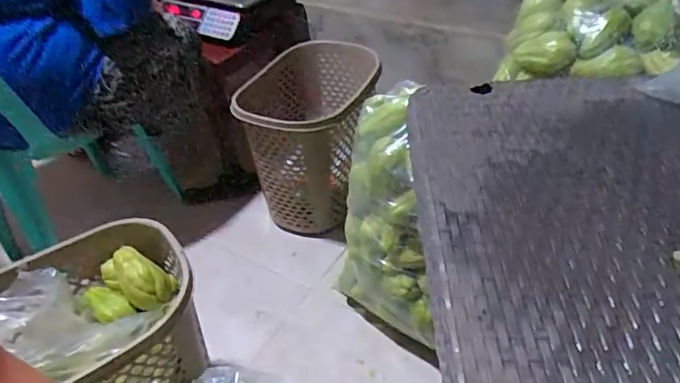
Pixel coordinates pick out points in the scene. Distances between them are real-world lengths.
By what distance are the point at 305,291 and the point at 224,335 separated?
0.221 metres

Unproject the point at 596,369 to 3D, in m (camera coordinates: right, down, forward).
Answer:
(0.190, 0.131, 0.383)

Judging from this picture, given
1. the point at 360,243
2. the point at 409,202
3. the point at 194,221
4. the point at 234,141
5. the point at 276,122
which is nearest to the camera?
the point at 409,202

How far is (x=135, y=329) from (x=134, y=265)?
108 millimetres

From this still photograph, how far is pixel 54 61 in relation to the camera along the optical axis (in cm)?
106.6

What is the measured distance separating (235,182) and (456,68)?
704 mm

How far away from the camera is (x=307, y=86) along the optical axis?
151.9 centimetres

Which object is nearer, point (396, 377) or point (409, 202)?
point (409, 202)

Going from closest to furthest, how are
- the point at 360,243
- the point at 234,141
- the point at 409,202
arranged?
the point at 409,202
the point at 360,243
the point at 234,141

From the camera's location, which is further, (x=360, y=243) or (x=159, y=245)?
(x=360, y=243)

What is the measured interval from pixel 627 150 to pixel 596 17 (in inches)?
23.01

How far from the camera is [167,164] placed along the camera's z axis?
139.1 cm

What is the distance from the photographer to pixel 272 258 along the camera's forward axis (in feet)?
4.422

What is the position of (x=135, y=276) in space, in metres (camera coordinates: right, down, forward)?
(-0.351, 0.146, 0.890)

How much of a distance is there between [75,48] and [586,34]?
3.447 feet

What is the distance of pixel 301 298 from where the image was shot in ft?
4.201

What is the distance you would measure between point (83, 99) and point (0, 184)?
275mm

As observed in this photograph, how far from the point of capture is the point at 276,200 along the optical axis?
1.377 meters

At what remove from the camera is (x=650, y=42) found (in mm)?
990

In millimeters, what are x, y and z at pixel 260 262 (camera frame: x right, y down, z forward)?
(-204, 184, 1333)

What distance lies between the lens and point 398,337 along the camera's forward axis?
1223 millimetres

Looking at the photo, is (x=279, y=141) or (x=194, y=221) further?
(x=194, y=221)

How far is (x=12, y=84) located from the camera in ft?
3.412
